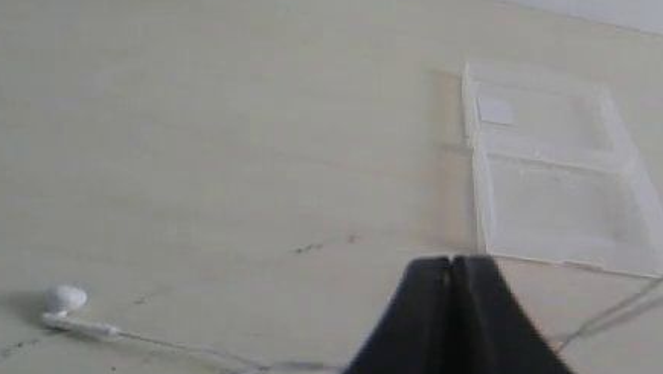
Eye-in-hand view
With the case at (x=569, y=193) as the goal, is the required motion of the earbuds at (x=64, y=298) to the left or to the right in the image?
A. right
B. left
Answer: A
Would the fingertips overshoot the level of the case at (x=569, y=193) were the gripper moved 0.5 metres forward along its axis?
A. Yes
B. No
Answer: A
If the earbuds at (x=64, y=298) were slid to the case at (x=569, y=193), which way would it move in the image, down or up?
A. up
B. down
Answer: A
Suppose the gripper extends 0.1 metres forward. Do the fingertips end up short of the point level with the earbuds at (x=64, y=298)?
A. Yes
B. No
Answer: A
